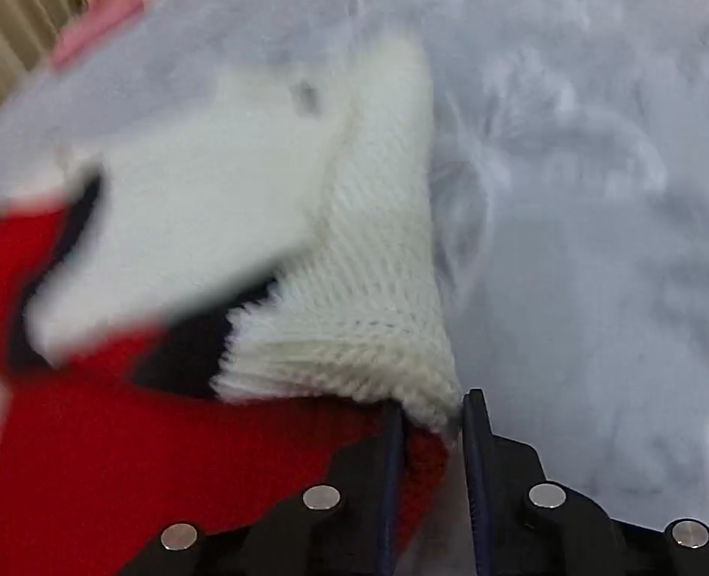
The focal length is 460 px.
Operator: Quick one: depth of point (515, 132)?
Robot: 18.5 centimeters
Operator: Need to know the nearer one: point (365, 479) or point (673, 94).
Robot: point (365, 479)
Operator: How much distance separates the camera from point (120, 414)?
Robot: 15.5 centimeters
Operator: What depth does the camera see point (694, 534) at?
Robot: 5.4 centimeters
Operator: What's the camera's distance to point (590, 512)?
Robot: 6.4 centimeters
